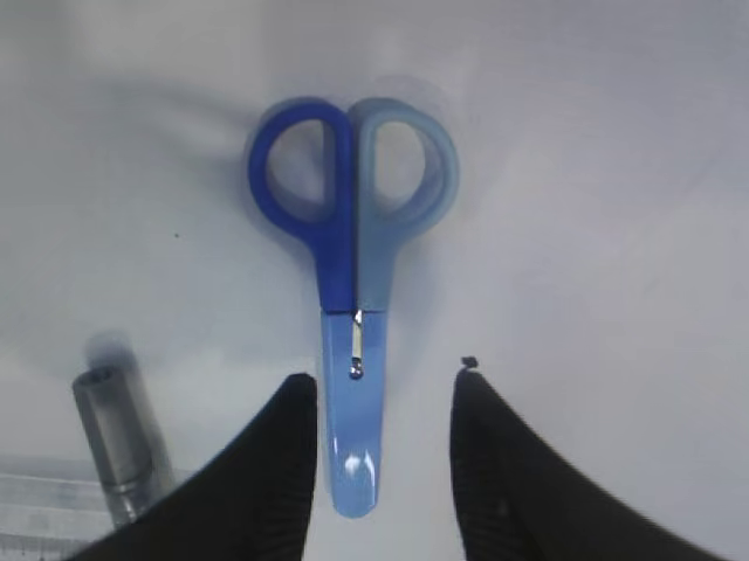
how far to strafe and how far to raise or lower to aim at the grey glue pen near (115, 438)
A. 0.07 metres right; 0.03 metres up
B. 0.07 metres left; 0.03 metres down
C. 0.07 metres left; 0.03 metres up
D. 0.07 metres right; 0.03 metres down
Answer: B
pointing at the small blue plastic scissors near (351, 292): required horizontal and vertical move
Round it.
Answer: 0.01 metres left; 0.01 metres up
